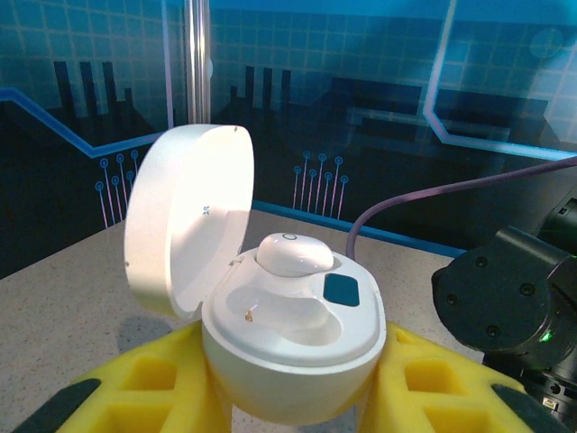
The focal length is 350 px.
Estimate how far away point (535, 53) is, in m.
0.561
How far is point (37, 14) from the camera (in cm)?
48.4
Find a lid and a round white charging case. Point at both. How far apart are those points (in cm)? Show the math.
Lid: at (191, 198), depth ≈ 7.8 cm
Round white charging case: at (293, 355), depth ≈ 5.9 cm
Gap in the image plane ≈ 3.5 cm
Depth gap = 7.8 − 5.9 = 1.9 cm
Total distance = √(gap in the image plane² + depth gap²) = √(3.5² + 1.9²) = 4.0 cm
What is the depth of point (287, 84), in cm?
73.7
